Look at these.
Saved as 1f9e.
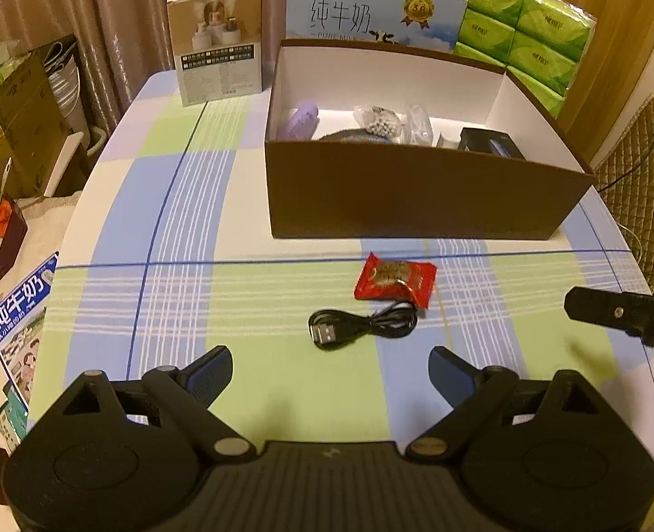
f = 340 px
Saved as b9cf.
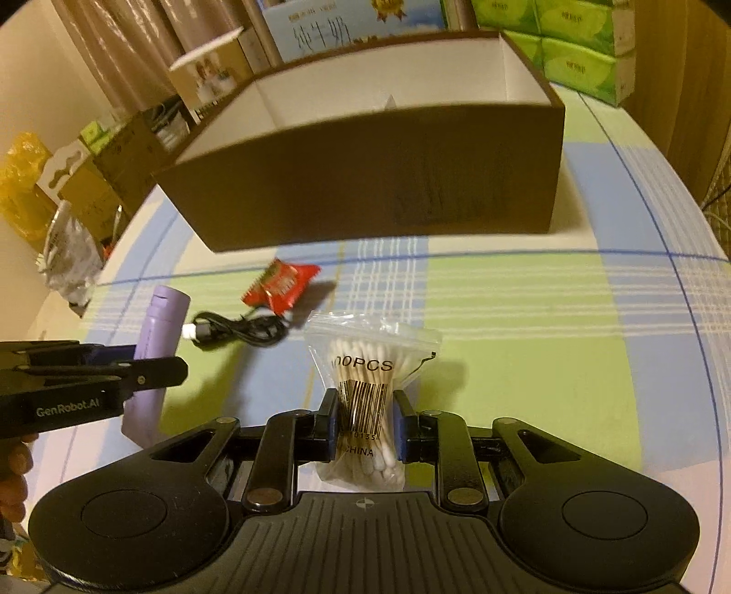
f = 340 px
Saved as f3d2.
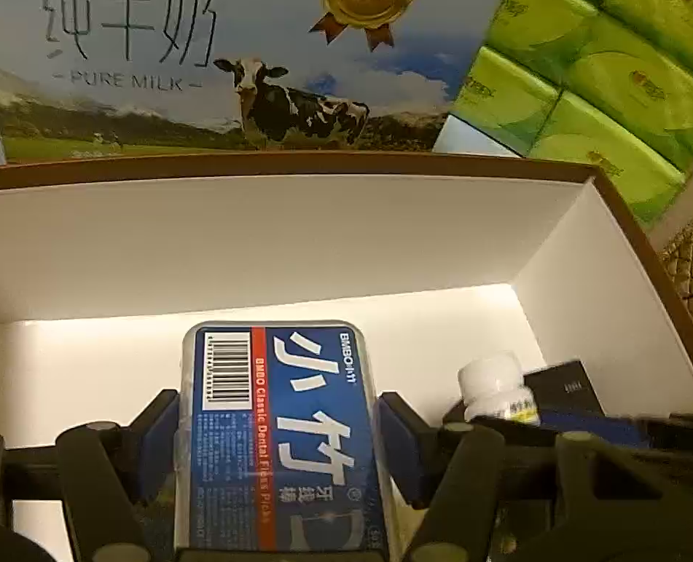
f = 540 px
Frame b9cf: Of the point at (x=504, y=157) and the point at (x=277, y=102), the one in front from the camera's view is the point at (x=504, y=157).
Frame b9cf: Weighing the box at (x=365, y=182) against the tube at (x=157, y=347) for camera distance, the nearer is the tube.
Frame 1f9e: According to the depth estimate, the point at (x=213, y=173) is 0.38 m from the camera.
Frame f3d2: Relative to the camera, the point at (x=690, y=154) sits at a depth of 0.38 m.
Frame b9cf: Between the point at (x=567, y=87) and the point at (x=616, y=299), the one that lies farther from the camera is the point at (x=567, y=87).
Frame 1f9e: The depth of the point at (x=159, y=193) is 0.36 m.
